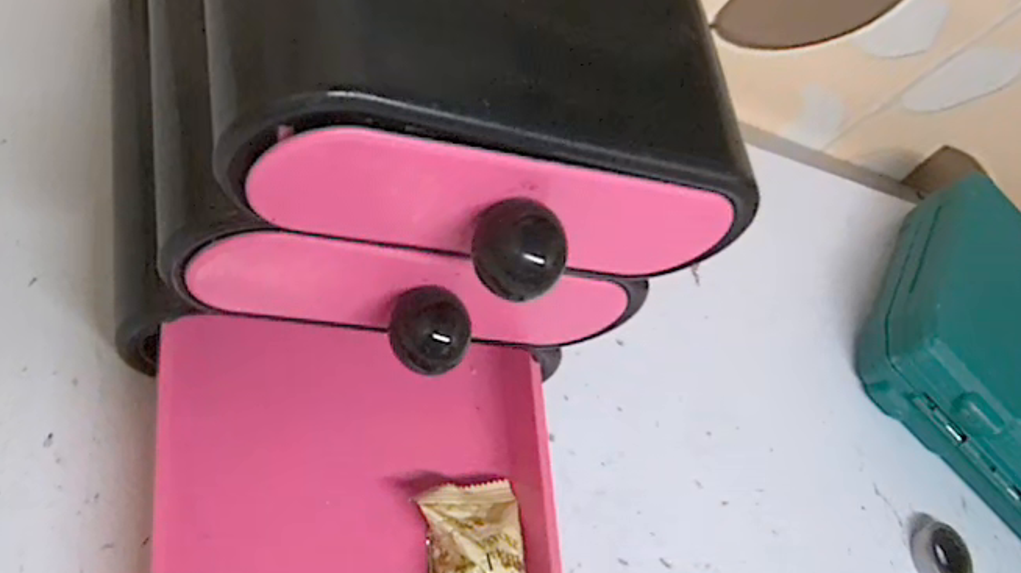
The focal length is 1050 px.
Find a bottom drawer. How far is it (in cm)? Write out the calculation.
Pixel: (308, 441)
Edges: (154, 496), (554, 513)
Size in the image = sqrt((554 - 154)^2 + (513 - 496)^2) = 400 px
True size ≈ 16.8 cm
Depth = focal length * true size / size in the image = 1050 * 16.8 / 400 = 44.1 cm
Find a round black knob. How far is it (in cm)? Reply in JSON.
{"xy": [515, 239], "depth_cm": 33.1}
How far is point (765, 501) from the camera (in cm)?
55.4
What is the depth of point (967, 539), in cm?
61.4
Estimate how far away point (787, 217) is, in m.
0.67
